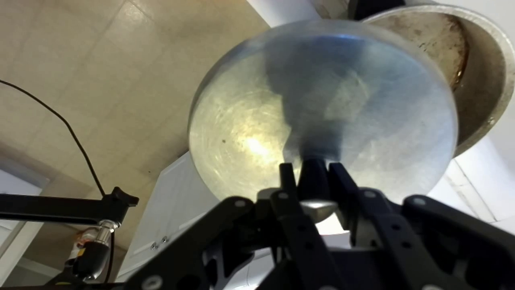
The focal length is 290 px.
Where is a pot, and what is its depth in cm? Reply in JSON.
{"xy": [482, 76], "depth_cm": 23.2}
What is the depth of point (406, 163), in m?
0.16
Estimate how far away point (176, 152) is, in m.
1.66
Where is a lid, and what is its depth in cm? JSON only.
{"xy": [322, 104], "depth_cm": 14.8}
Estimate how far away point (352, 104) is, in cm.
14.6
